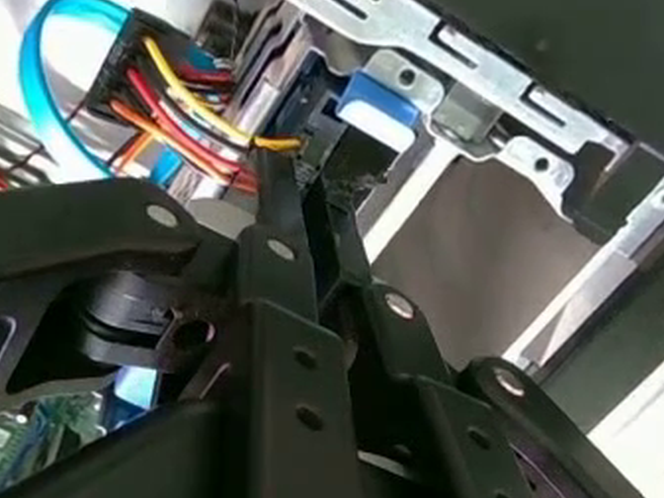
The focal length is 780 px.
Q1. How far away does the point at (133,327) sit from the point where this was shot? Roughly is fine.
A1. 11 centimeters.

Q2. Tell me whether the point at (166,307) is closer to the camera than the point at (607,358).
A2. Yes.

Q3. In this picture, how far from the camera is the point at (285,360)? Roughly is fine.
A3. 9 centimeters.

